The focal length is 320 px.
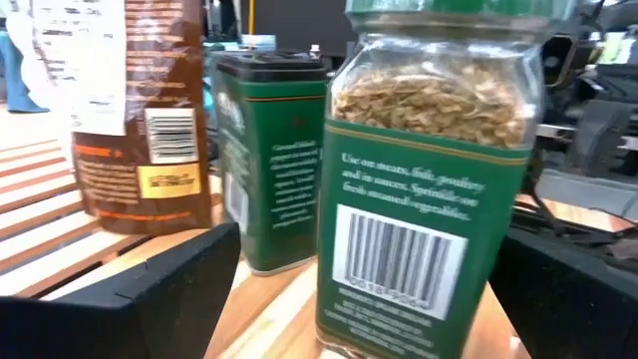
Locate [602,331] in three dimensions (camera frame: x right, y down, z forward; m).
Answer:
(0.054, 0.029, 0.062)

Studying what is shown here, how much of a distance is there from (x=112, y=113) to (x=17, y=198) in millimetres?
103

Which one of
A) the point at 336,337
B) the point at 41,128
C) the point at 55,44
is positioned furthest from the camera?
the point at 41,128

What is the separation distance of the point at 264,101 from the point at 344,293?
0.211 feet

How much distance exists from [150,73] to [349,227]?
107mm

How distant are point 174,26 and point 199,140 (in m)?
0.046

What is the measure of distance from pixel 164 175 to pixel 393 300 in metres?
0.114

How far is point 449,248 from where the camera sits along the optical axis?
7.3cm

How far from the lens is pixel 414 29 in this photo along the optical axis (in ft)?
0.210

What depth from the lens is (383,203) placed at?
7.5 centimetres

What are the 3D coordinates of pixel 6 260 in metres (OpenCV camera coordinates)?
(-0.134, 0.033, 0.136)

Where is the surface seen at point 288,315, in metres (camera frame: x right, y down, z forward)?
(-0.012, 0.047, 0.115)

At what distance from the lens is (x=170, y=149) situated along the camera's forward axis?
14.1cm

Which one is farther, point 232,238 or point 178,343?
point 232,238

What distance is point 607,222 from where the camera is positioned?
1.619 feet

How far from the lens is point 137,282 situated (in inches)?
2.54

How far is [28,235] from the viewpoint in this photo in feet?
0.497

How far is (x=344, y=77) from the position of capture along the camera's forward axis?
2.84 inches

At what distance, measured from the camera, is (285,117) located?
109 mm

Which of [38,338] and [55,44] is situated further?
[55,44]

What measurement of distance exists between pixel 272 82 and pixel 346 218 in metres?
0.052

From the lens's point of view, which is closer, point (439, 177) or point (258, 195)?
point (439, 177)

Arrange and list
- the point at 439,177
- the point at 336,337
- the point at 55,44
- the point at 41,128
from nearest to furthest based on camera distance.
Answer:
the point at 439,177 < the point at 336,337 < the point at 55,44 < the point at 41,128
